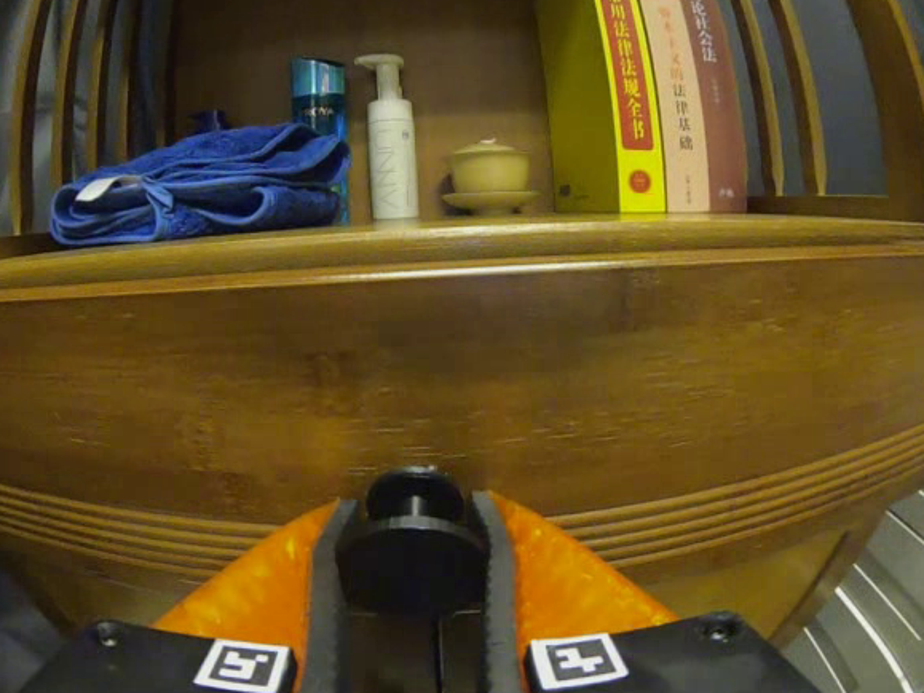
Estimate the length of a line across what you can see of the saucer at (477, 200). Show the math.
True span ~ 7.5 cm
Edge pixels: (447, 203), (529, 201)
Span in the image = sqrt((529 - 447)**2 + (203 - 201)**2) = 82 px
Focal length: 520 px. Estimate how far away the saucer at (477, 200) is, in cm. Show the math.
Depth = focal length * true span / span in the image = 520 * 7.5 / 82 = 47.6 cm
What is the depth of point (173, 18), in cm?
47.9
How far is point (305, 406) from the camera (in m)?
0.15
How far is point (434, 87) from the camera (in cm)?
50.5
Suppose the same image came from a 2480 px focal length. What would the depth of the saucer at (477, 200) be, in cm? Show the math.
Depth = focal length * true span / span in the image = 2480 * 7.5 / 82 = 226.8 cm
